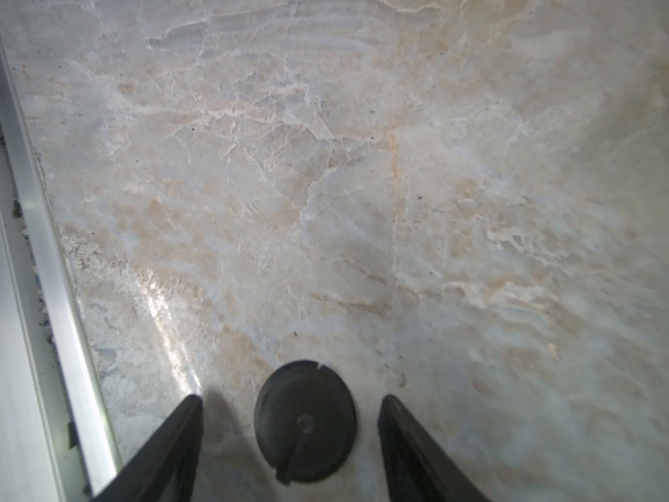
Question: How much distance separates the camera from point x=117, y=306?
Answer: 10.0cm

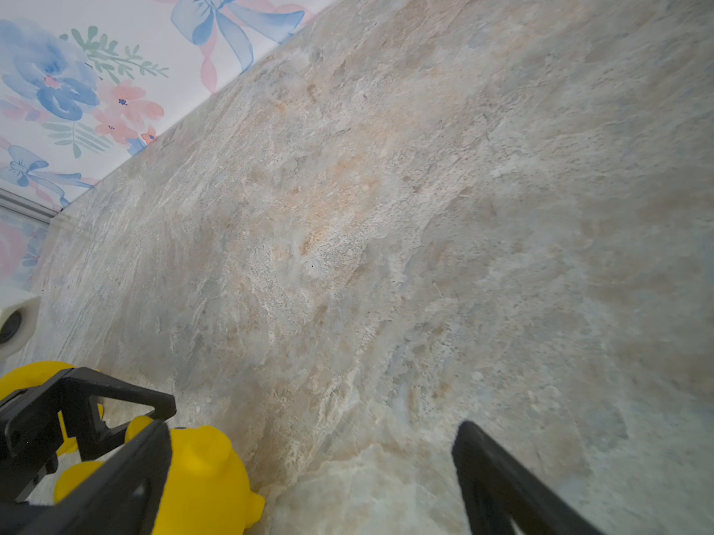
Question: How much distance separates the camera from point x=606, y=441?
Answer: 16.5cm

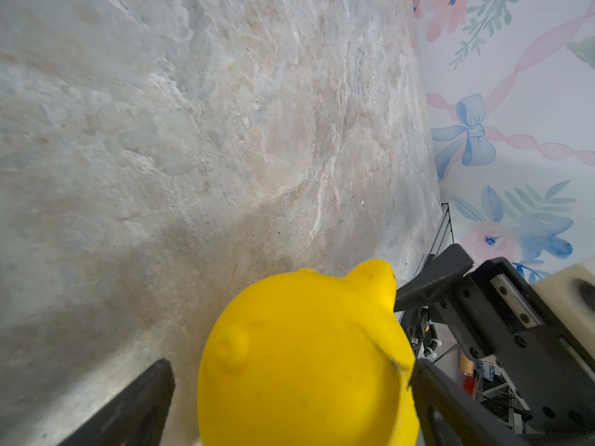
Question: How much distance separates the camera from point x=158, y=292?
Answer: 12.1cm

